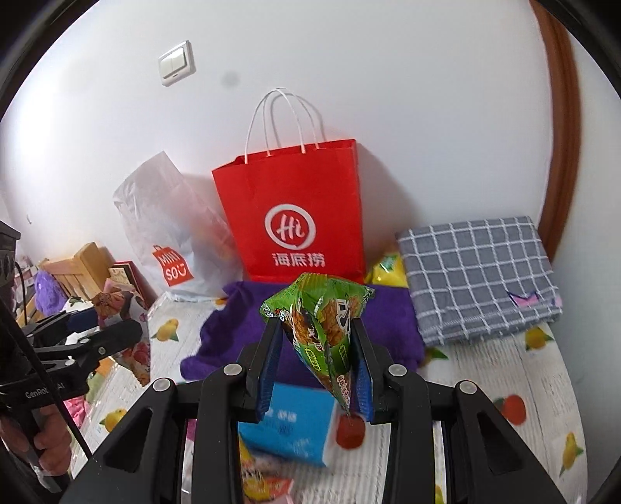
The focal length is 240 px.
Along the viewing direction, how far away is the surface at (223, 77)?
Roughly 321 mm
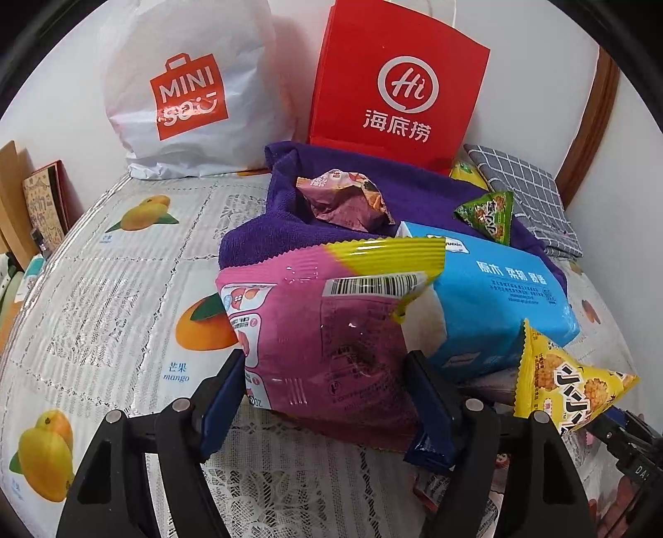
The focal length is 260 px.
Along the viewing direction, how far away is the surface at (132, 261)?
Roughly 164 mm
